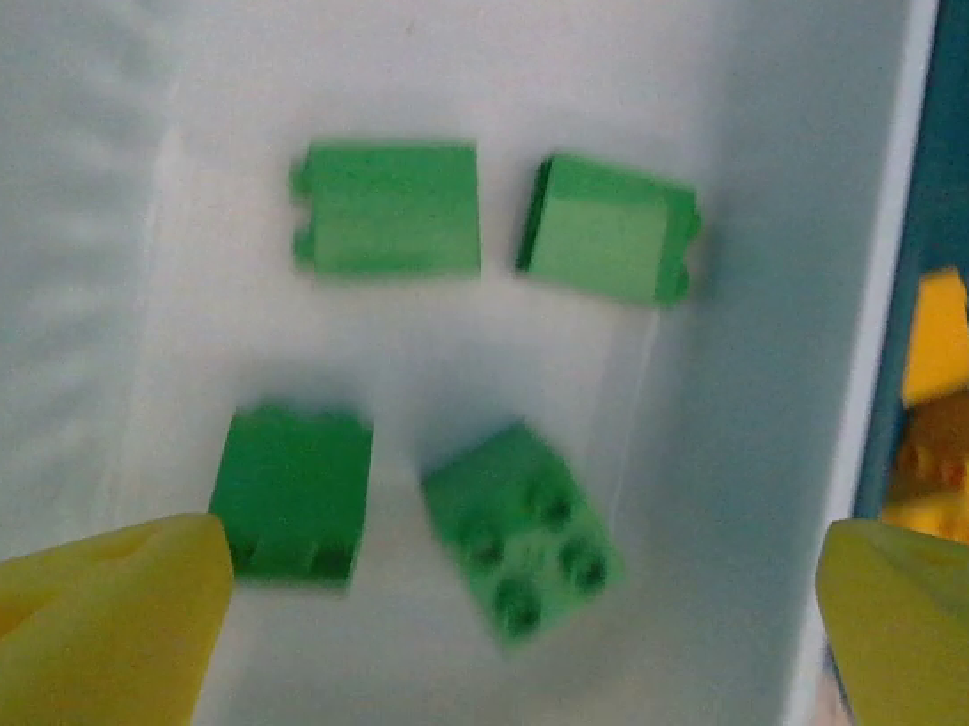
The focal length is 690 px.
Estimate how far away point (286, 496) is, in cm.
14.3
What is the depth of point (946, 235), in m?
0.207
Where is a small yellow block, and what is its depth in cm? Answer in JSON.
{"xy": [941, 370], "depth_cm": 19.1}
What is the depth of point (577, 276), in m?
0.171
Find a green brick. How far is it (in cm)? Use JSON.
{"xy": [519, 529], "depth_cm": 14.1}
